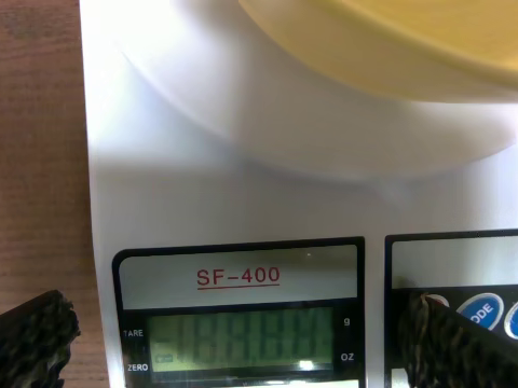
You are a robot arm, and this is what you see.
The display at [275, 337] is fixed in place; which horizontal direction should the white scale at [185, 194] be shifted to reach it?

right

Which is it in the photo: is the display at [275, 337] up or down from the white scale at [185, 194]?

down

